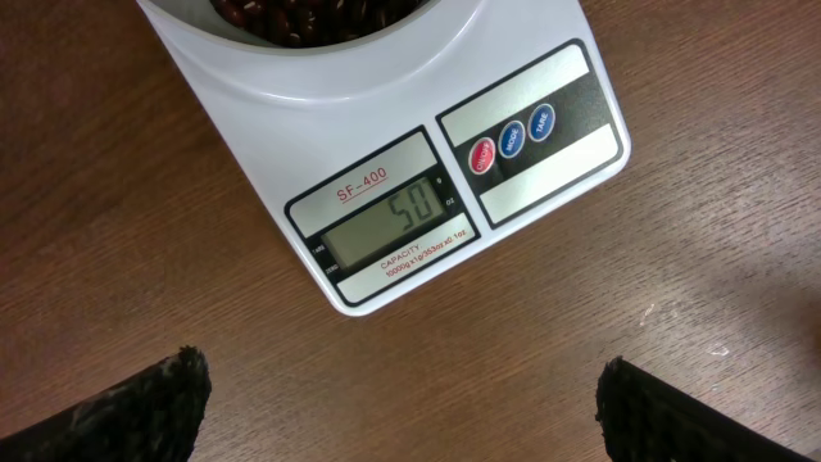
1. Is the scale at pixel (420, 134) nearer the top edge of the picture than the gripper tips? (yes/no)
Yes.
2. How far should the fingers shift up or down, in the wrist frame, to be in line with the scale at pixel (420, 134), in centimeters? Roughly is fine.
up: 3
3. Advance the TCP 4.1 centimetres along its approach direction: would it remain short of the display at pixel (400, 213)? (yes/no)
Yes.
